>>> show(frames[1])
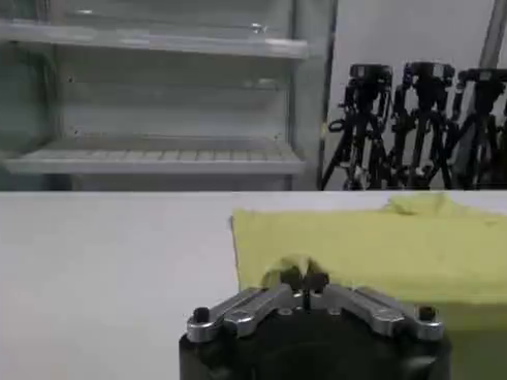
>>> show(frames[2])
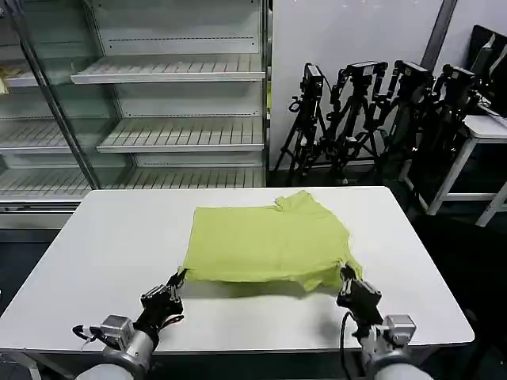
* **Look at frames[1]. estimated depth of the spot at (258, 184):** 1.446 m
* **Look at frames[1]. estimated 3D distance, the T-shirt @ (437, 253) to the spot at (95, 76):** 1.334 m
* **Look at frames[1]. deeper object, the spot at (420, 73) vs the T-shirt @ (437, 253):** the spot at (420, 73)
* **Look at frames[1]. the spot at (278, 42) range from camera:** 1.039 m
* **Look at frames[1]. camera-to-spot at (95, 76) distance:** 1.338 m
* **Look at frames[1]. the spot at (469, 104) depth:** 1.426 m
